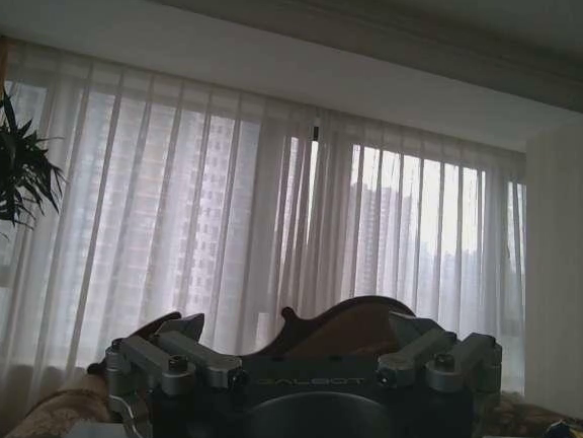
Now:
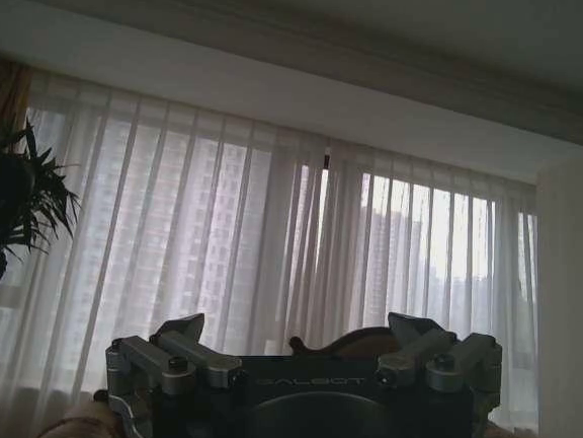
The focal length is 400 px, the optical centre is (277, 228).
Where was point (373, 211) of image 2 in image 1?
[364, 182]
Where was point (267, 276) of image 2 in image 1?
[258, 249]
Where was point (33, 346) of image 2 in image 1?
[25, 323]
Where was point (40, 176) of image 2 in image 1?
[22, 150]
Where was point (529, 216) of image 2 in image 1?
[519, 185]
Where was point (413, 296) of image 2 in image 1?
[404, 266]
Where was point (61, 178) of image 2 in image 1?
[44, 152]
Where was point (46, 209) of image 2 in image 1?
[29, 184]
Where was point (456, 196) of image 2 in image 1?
[447, 166]
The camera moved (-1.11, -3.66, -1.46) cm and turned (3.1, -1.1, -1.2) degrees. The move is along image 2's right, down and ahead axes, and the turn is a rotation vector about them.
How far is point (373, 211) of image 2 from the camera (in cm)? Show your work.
Same point in image 1: (364, 182)
Lens distortion: small
With the camera's turn undone = (364, 182) rotated by (-3.1, 1.1, 1.2) degrees = (372, 206)
Disparity in y = 206 - 211 = -5 px, too small to triangulate
Depth by eye ~ 292.7 cm
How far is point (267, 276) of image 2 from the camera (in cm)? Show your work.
Same point in image 1: (258, 249)
Lens distortion: small
With the camera's turn undone = (258, 249) rotated by (-3.1, 1.1, 1.2) degrees = (265, 270)
Disparity in y = 270 - 276 = -6 px, too small to triangulate
Depth by eye ~ 263.2 cm
